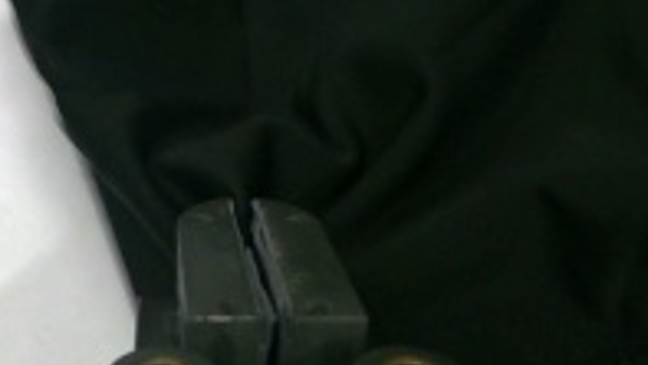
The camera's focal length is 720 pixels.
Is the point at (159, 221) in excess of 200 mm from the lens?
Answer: No
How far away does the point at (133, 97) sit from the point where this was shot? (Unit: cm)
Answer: 14.9 cm
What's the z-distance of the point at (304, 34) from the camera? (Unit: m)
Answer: 0.171 m
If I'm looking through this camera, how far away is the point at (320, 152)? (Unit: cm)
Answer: 15.7 cm
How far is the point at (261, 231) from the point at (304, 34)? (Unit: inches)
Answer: 3.1 in
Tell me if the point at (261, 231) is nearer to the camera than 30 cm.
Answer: Yes
